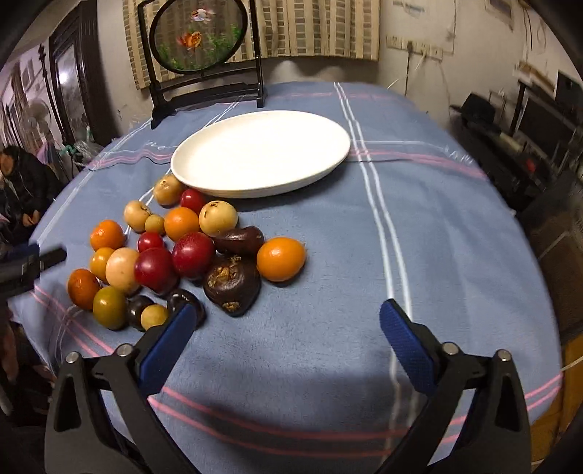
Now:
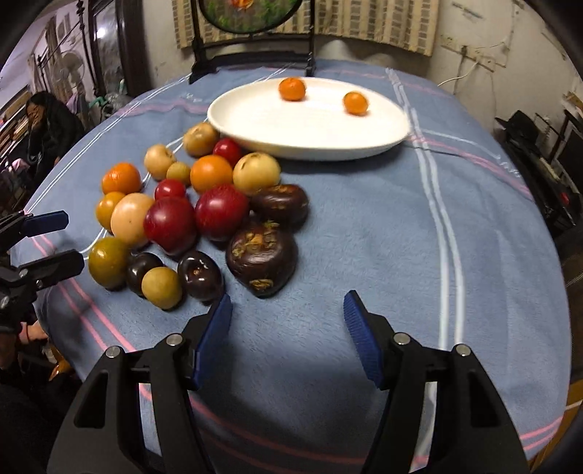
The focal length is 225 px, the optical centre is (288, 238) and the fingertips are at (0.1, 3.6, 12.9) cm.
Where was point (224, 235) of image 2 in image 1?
[198, 274]
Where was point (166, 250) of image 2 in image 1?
[155, 291]
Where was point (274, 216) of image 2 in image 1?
[237, 250]
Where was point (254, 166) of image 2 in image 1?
[214, 213]
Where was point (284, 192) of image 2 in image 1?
[242, 230]
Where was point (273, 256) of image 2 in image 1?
[236, 284]
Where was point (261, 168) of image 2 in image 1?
[220, 214]
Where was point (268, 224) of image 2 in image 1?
[233, 258]
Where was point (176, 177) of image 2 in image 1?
[153, 228]
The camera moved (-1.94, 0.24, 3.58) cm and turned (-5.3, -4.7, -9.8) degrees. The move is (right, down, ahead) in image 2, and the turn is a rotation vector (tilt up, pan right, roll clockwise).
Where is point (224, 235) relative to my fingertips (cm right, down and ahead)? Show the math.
Match in image 1: (198, 274)
Lens distortion: small
With the camera's turn undone = (198, 274) rotated by (5.3, 4.7, 9.8) degrees = (216, 239)
Parallax in x = 216 − 224 = -8 px, too small to triangulate
Depth ≈ 14.0 cm
Right of the camera = (x − centre x) × depth / focal length = (224 − 288) × 14.0 / 225 = -4.0 cm
Down from the camera = (y − centre y) × depth / focal length = (235 − 238) × 14.0 / 225 = -0.2 cm
From the fingertips = (right, down, depth) − fingertips = (-4.0, -0.2, 14.0) − (0.1, 3.6, 12.9) = (-4.1, -3.8, 1.1) cm
Between the fingers? no
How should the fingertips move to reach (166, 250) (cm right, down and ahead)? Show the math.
Match in image 1: (155, 291)
Lens distortion: too large to triangulate
Depth ≈ 13.9 cm
Right of the camera ≈ -8.5 cm
Down from the camera ≈ 0.8 cm
From the fingertips = (right, down, depth) − fingertips = (-8.5, 0.8, 13.9) − (0.1, 3.6, 12.9) = (-8.6, -2.8, 1.0) cm
Between the fingers? no
